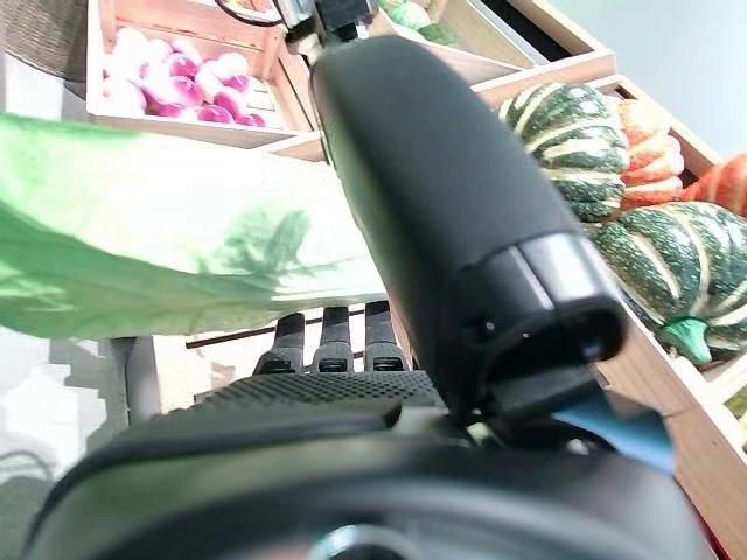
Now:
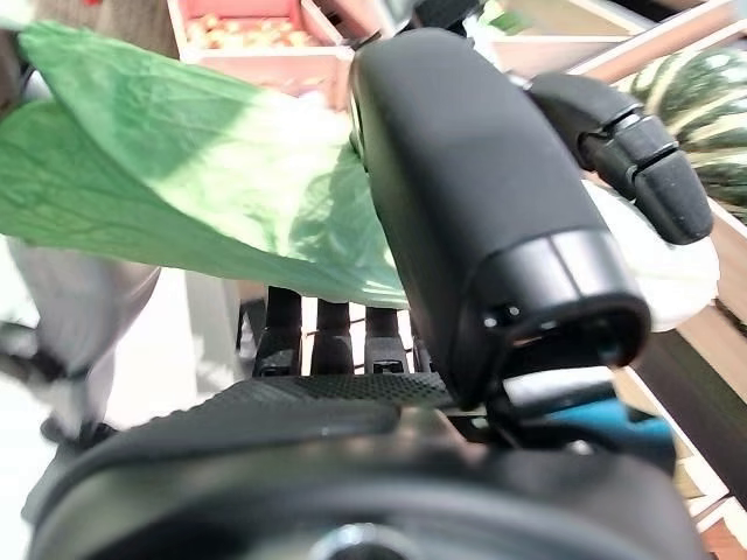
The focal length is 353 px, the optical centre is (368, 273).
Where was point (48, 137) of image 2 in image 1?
out of view
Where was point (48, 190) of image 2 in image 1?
out of view
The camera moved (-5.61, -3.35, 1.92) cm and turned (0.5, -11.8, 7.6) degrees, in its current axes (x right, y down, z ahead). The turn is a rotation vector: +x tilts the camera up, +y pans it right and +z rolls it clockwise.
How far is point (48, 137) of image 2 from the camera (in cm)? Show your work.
Same point in image 1: out of view, so can't triangulate
Depth ≈ 10.6 cm
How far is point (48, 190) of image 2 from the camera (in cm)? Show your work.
Same point in image 1: out of view, so can't triangulate
Depth ≈ 10.9 cm
